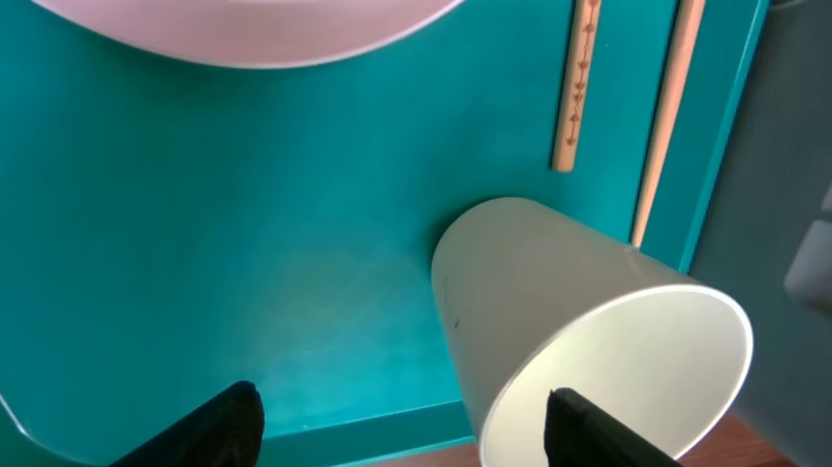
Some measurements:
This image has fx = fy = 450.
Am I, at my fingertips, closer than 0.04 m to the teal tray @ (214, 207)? no
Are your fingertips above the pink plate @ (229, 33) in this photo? No.
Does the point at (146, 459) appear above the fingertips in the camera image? No.
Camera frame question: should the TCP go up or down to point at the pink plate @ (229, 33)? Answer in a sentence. As shown by the wrist cam, the gripper reaches the pink plate in aim by moving up.
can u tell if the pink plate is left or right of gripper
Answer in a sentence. From the hand's current position, the pink plate is to the left.
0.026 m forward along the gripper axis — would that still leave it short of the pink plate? yes
